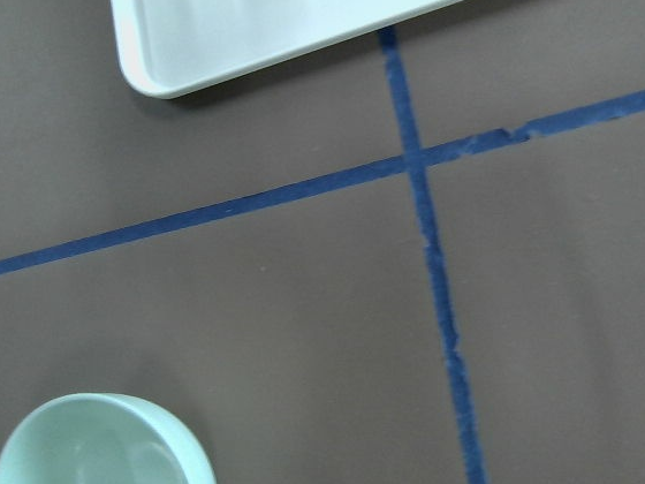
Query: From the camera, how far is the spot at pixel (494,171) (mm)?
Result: 282 mm
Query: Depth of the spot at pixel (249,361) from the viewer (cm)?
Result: 32 cm
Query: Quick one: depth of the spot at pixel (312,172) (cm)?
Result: 31 cm
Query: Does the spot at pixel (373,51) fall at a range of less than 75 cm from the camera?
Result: yep
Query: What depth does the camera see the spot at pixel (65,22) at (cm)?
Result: 37 cm
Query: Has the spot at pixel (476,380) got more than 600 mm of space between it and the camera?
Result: nope
